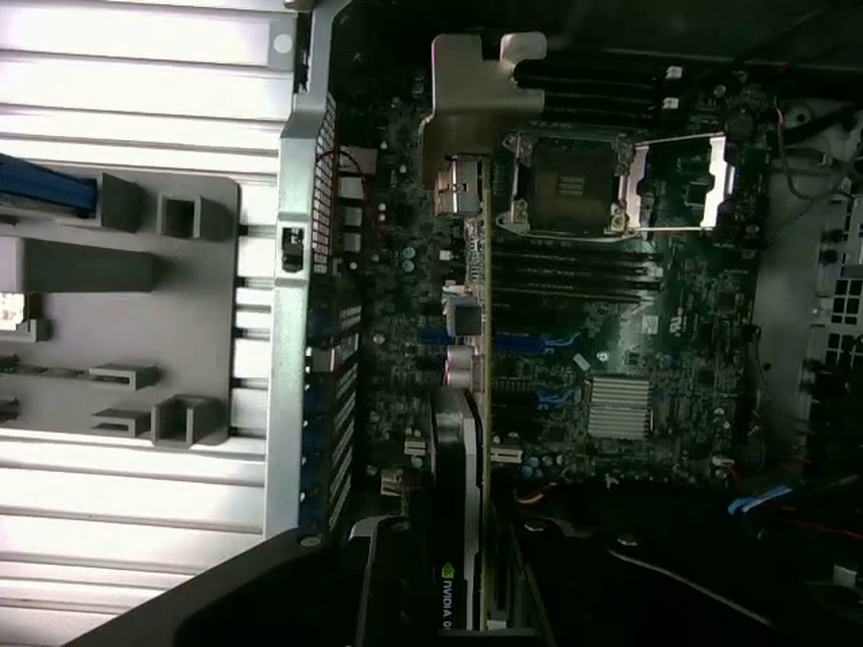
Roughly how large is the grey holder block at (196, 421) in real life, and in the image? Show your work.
Real span ~ 5.4 cm
Edge pixels: (151, 421), (224, 421)
Apparent span = 224 - 151 = 73 px
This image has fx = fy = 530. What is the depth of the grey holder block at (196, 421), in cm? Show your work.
Distance from the camera = focal length * real span / apparent span = 530 * 5.4 / 73 = 39.2 cm
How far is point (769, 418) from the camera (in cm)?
39.8
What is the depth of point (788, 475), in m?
0.394
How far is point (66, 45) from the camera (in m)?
0.397
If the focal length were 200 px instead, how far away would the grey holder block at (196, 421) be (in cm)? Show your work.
Distance from the camera = focal length * real span / apparent span = 200 * 5.4 / 73 = 14.8 cm
